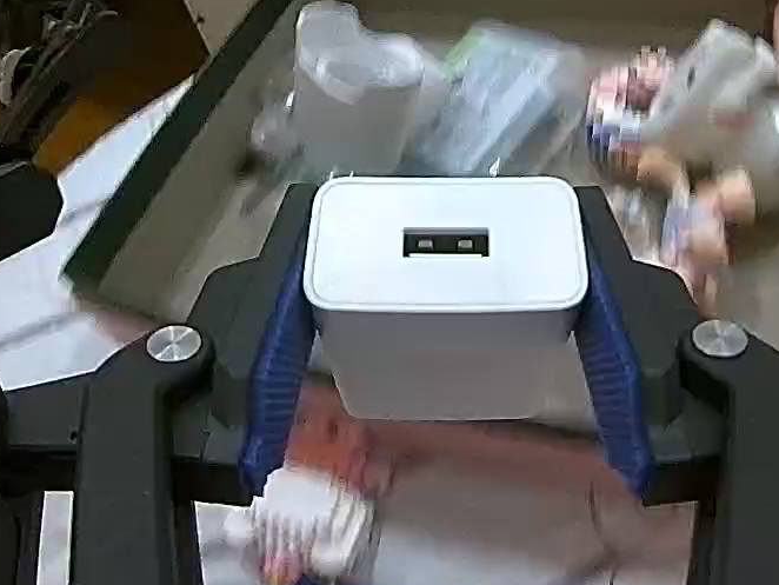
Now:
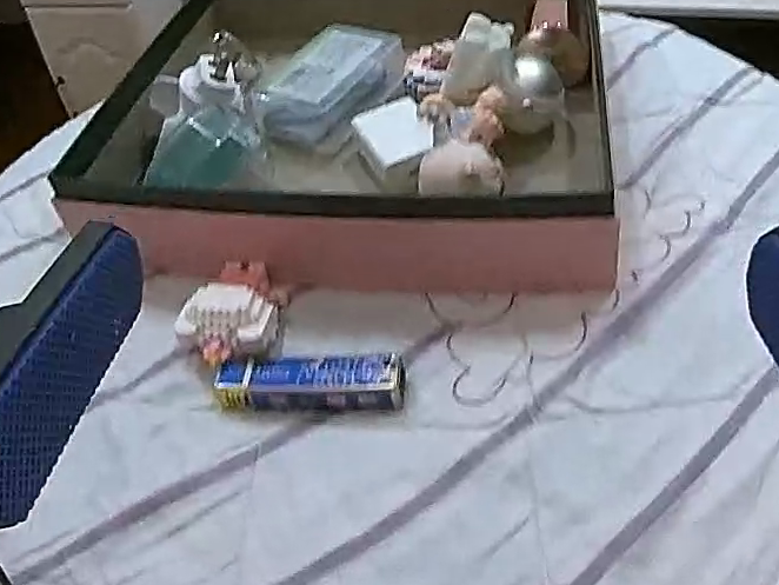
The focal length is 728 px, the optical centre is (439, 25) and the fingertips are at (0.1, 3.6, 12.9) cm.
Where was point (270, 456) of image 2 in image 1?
out of view
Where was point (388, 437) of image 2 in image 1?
out of view
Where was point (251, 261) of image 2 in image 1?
[341, 425]
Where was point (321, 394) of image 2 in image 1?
out of view
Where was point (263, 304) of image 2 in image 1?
[352, 506]
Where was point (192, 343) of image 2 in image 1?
[249, 549]
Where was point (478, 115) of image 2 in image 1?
[707, 230]
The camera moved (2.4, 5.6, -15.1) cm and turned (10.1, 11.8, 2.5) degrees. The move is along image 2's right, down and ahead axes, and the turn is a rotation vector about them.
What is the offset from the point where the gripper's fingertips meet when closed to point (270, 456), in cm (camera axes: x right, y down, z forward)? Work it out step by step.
In image 1: out of view, so can't triangulate
Estimated depth ≈ 24.9 cm
Right of the camera ≈ -6.8 cm
Down from the camera ≈ 17.2 cm
Offset = (right, down, depth) - fingertips = (-6.8, 17.2, 24.9) - (0.1, 3.6, 12.9) = (-6.9, 13.6, 12.0) cm
If I closed now, would that point be between the fingertips? no
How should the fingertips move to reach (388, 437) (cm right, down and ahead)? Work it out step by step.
In image 1: out of view, so can't triangulate
Estimated depth ≈ 25.5 cm
Right of the camera ≈ -2.0 cm
Down from the camera ≈ 16.3 cm
Offset = (right, down, depth) - fingertips = (-2.0, 16.3, 25.5) - (0.1, 3.6, 12.9) = (-2.1, 12.7, 12.6) cm
If I closed now, would that point be between the fingertips? no
